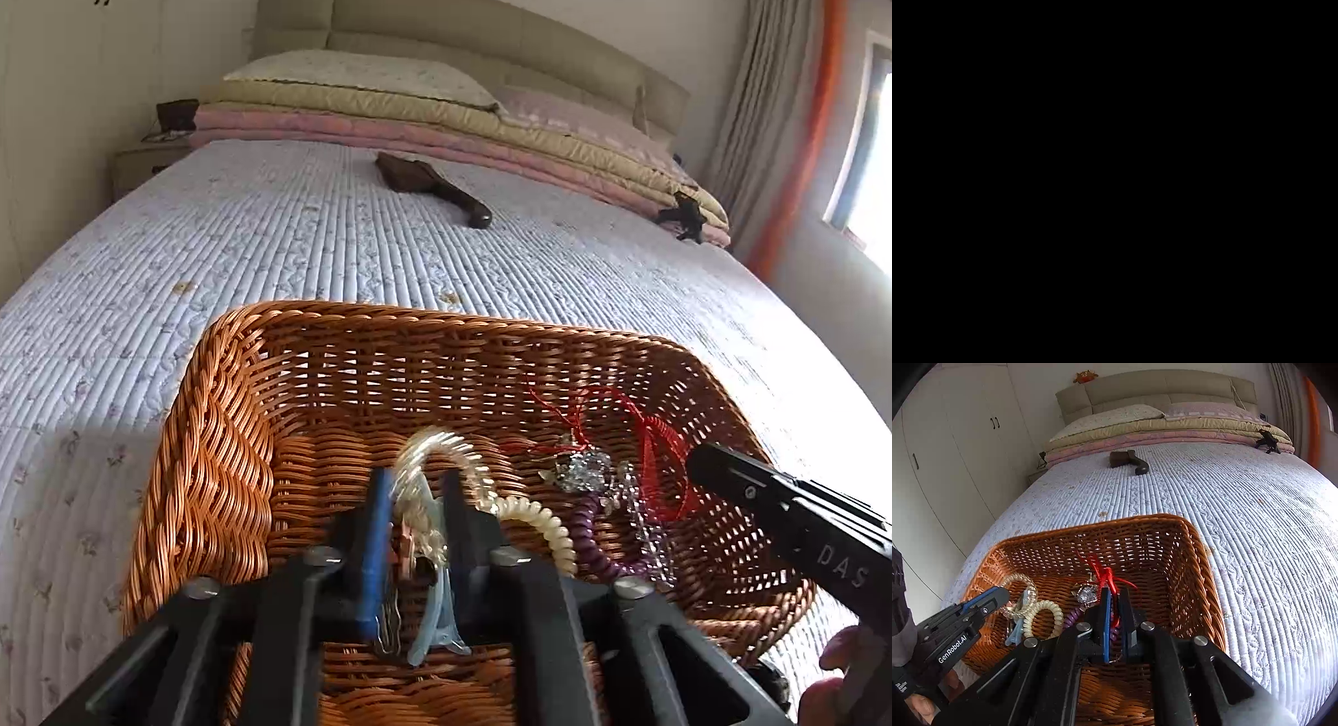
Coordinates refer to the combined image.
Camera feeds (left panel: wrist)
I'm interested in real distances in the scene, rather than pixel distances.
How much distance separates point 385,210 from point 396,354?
357 mm

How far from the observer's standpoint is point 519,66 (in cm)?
121.8

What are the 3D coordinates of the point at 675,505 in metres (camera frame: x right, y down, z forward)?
(0.140, 0.084, 0.202)

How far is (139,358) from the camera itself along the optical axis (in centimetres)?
19.8

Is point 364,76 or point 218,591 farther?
point 364,76

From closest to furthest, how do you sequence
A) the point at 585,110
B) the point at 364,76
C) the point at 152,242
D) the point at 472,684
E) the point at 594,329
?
the point at 472,684
the point at 594,329
the point at 152,242
the point at 364,76
the point at 585,110

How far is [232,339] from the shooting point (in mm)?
148

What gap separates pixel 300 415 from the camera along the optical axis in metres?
0.186

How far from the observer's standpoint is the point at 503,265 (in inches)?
16.70

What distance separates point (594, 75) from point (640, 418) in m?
1.688

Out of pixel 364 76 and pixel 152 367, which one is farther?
pixel 364 76

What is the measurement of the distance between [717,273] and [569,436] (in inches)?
35.52

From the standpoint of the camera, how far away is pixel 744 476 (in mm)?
123

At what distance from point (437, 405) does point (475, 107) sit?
37.34 inches

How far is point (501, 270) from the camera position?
1.358 ft

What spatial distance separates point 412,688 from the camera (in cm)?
10.5

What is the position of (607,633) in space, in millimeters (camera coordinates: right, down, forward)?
(33, 52, 61)
